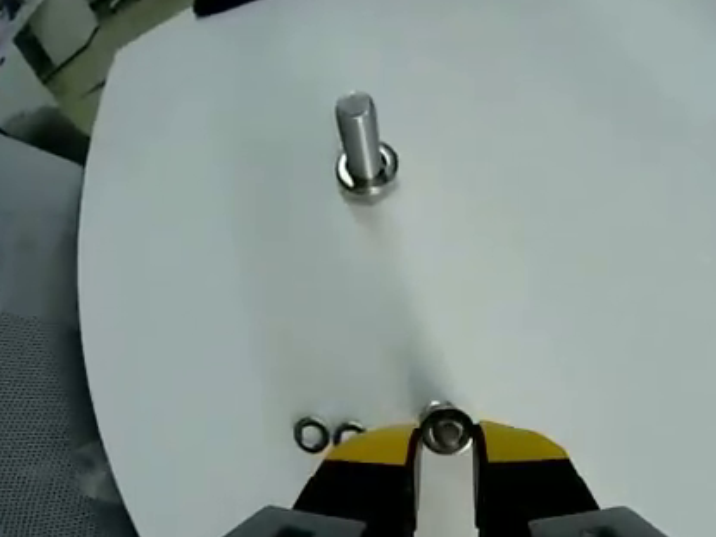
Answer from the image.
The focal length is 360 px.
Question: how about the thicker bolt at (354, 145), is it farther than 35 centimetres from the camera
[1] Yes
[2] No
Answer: [2] No

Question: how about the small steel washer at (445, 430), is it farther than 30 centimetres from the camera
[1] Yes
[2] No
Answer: [2] No

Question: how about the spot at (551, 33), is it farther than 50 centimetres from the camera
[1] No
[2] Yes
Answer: [1] No

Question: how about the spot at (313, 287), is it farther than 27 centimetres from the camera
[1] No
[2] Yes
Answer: [1] No

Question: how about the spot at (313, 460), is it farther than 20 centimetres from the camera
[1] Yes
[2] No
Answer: [2] No

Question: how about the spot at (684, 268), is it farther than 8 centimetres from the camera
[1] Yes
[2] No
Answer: [1] Yes

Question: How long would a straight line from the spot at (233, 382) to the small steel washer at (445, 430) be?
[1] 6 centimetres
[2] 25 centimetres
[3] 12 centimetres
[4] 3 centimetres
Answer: [3] 12 centimetres

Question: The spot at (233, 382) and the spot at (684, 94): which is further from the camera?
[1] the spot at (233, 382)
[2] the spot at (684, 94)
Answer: [2] the spot at (684, 94)

